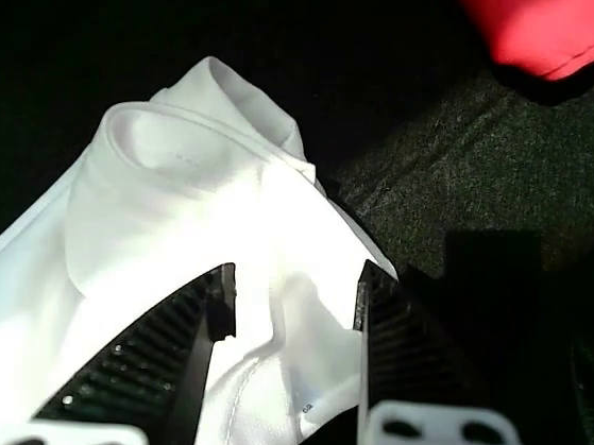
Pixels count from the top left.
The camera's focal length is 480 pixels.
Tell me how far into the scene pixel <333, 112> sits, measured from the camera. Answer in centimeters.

About 18.2 centimeters

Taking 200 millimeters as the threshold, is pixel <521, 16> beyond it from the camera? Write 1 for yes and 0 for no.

0

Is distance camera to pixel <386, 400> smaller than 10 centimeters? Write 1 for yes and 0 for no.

1

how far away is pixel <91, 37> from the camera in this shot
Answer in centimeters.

About 17.1 centimeters

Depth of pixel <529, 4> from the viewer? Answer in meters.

About 0.154 meters

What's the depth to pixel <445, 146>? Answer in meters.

About 0.187 meters

